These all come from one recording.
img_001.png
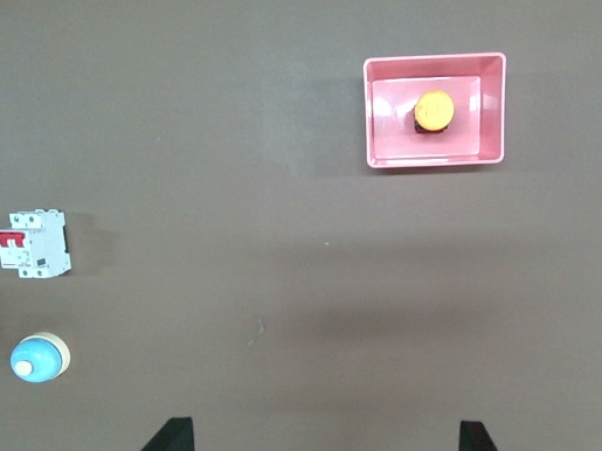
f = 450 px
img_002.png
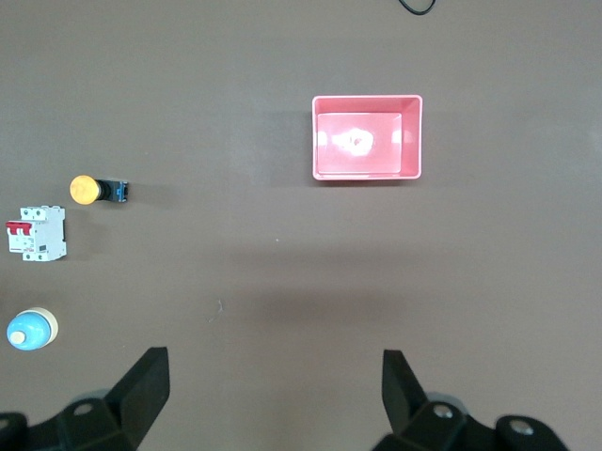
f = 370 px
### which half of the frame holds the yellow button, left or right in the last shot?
left

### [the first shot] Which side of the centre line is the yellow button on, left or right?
right

